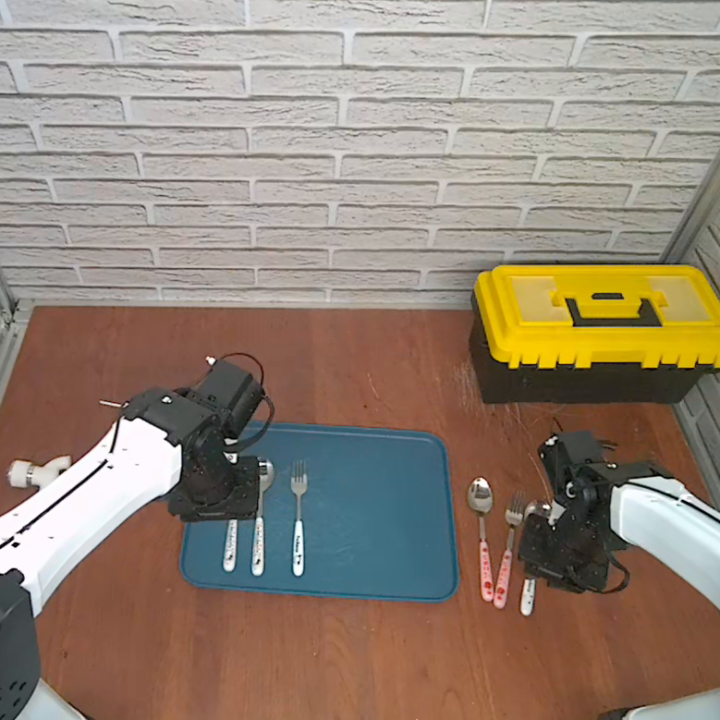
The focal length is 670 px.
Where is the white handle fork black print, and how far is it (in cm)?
(298, 481), 99.7 cm
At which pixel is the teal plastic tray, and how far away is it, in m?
(379, 503), 0.978 m
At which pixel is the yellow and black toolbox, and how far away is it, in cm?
(540, 335), 97.7 cm
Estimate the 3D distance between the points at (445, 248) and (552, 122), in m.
0.261
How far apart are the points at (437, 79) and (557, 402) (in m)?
0.538
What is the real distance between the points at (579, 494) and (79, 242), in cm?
89.3
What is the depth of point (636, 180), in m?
1.062
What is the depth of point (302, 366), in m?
1.152
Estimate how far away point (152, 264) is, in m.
1.197
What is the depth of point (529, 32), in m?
0.885
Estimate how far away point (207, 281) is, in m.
1.227
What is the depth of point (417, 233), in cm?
114.6
